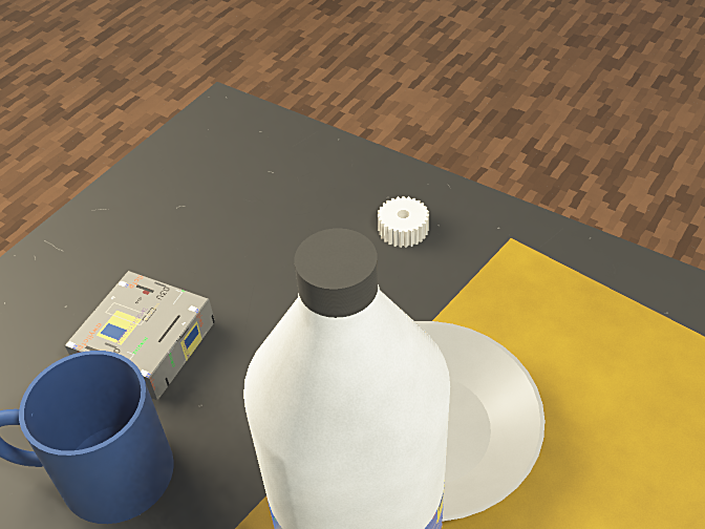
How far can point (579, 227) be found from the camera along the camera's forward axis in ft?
2.482

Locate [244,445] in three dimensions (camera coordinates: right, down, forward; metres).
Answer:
(-0.076, 0.129, 0.626)

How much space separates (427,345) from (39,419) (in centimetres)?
31.9

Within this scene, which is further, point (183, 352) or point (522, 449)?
point (183, 352)

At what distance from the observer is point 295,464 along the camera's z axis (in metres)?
0.349

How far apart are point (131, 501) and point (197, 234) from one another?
0.868 ft

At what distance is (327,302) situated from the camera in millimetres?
313

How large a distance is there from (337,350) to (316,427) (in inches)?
1.37

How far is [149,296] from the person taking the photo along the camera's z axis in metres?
0.686

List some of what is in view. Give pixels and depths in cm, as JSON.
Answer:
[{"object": "bottle", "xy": [348, 400], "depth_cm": 33.4}, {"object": "box", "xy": [147, 328], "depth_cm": 66.5}, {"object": "gear", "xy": [403, 221], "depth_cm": 74.4}, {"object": "mug", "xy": [84, 419], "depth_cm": 61.9}]

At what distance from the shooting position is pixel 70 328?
2.321 ft

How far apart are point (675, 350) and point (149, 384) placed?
0.394 m

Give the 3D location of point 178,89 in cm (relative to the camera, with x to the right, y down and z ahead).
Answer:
(-42.4, -42.7, 215.9)

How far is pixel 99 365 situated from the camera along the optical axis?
0.586 metres

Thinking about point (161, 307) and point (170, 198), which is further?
point (170, 198)

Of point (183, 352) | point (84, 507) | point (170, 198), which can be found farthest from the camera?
point (170, 198)

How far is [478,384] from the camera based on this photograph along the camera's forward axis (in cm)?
64.1

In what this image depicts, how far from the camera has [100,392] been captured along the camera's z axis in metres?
0.607
